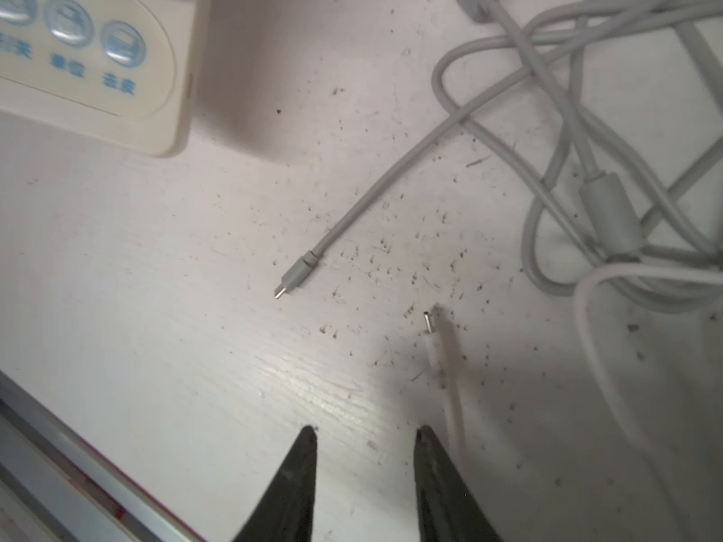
1. Pixel 557,496 vs pixel 7,184: is the first one farther from the camera?
no
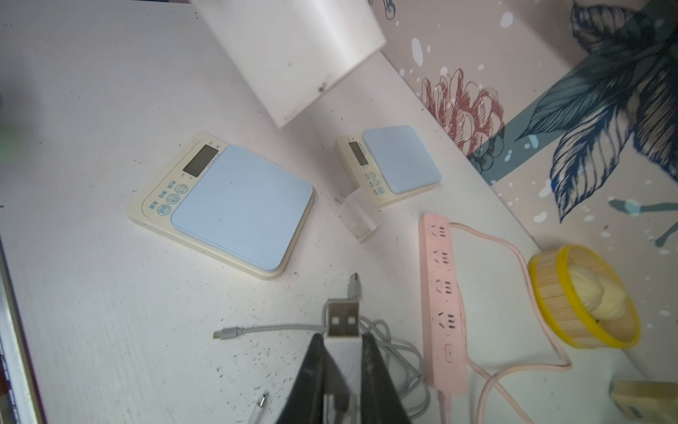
2. Pixel 446,347 vs pixel 582,340: is the first one farther from the camera?
no
